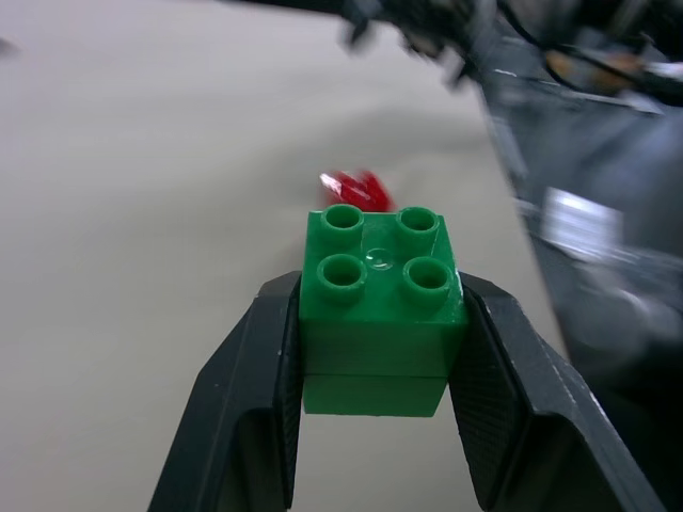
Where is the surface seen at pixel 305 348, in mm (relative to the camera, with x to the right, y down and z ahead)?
(-7, 17, 79)

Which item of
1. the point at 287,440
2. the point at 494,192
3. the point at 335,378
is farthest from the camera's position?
the point at 494,192

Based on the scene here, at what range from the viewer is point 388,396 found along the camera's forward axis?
0.090m

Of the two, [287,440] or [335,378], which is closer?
[287,440]

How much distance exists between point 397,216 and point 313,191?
0.631 feet

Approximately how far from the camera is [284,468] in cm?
6.3

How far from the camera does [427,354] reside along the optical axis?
0.080 metres

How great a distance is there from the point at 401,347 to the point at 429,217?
0.028 m

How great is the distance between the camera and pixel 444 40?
30.2 centimetres

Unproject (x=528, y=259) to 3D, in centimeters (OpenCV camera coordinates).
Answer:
(10.9, 0.1, 24.6)

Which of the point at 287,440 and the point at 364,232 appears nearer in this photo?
the point at 287,440

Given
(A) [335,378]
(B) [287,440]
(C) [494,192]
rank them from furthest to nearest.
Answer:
1. (C) [494,192]
2. (A) [335,378]
3. (B) [287,440]

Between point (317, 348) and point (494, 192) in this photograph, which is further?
point (494, 192)

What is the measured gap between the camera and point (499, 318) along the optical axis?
0.070 meters

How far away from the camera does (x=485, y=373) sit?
67 millimetres

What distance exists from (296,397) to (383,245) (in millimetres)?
35

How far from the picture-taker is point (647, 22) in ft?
0.988

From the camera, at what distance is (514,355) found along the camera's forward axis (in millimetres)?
63

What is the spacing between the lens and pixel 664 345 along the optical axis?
13.72 inches

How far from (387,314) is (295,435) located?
0.084 ft

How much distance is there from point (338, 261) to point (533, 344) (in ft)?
0.117

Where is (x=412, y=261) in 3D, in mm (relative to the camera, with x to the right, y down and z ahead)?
(13, 1, 77)
